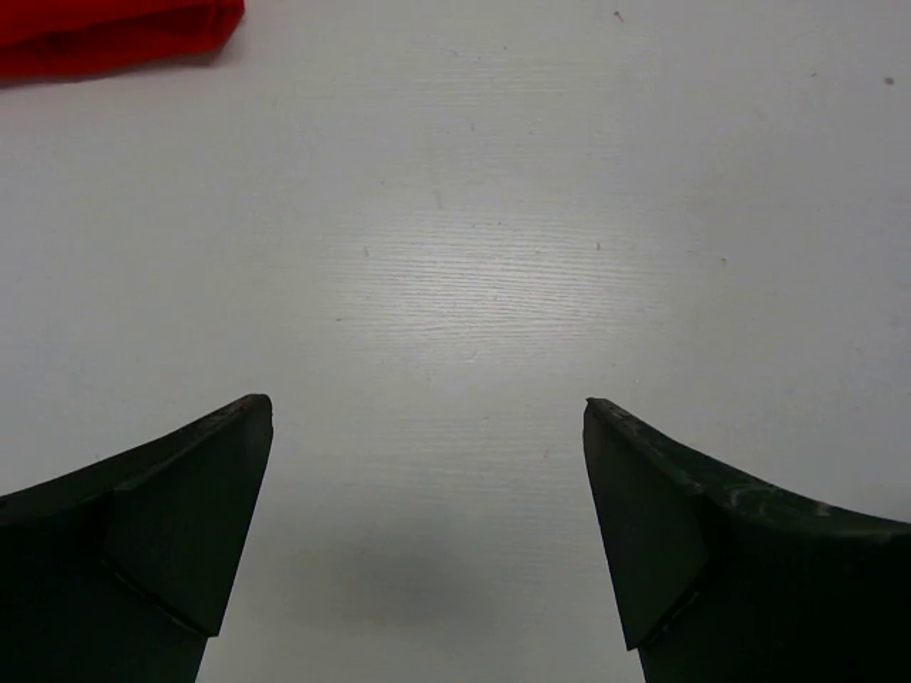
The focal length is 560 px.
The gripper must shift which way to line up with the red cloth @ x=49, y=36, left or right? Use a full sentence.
The lateral correction needed for the red cloth @ x=49, y=36 is to the left.
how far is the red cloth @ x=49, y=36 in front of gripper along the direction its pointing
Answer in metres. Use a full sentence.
Only counting the approach direction, the red cloth @ x=49, y=36 is forward of the fingertip plane by 0.321m.
